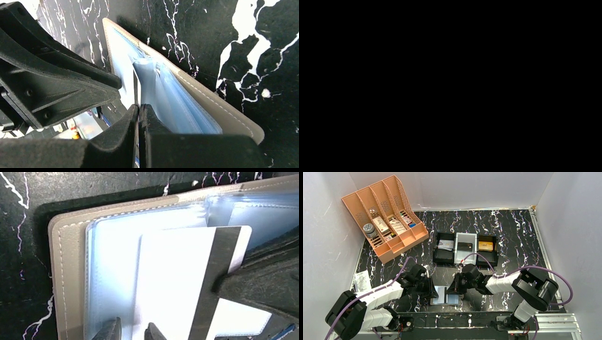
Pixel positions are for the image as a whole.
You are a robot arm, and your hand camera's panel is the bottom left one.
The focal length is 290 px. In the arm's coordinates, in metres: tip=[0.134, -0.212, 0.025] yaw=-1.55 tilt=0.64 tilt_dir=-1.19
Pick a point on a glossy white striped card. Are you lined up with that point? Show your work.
Glossy white striped card: pixel (172, 287)
Spot straight below the gripper: (129, 323)
Offset right in the image ≈ 0.022 m
Offset up in the image ≈ 0.017 m
Image right, in the arm's axes = (cos(yaw), sin(yaw)) = (cos(-1.55), sin(-1.55)) = (0.021, -1.000)
Image up, in the arm's axes = (-sin(yaw), cos(yaw)) = (1.000, 0.021)
Move = offset right × image right + offset up × image up = 0.022 × (0.021, -1.000) + 0.017 × (1.000, 0.021) = (0.017, -0.022) m
Target = tip + move = (0.134, -0.212) + (0.017, -0.022) = (0.151, -0.234) m
Length of the move = √(0.017² + (-0.022)²) = 0.028 m
Lined up (within 0.02 m)? 0.028 ≥ 0.02, so no
